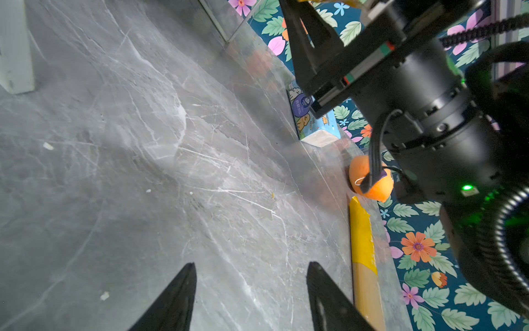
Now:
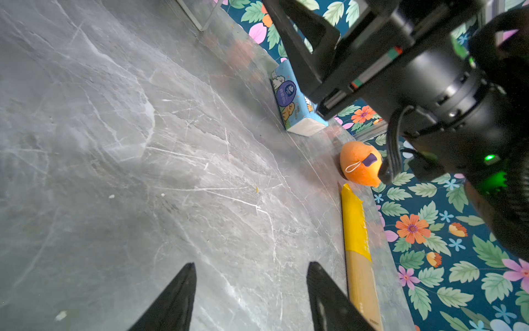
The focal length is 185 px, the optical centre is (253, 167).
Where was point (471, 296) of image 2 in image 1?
[477, 320]
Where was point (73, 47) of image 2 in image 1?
[121, 52]
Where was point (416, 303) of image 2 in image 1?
[419, 322]
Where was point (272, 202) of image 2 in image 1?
[286, 208]
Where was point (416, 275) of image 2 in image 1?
[420, 294]
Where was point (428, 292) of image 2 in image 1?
[432, 312]
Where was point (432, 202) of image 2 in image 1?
[439, 221]
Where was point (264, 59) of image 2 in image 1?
[281, 70]
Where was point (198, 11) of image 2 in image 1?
[224, 23]
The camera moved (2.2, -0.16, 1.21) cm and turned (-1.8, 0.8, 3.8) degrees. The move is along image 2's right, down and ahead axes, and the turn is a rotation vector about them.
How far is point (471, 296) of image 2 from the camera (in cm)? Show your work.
Match in image 1: (477, 320)
Lens distortion: small, but non-square pixels can throw off triangulation
Depth by eye ≈ 48.9 cm
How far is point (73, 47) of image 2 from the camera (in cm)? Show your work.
Match in image 1: (121, 52)
Lens distortion: small, but non-square pixels can throw off triangulation
Depth by eye ≈ 17.2 cm
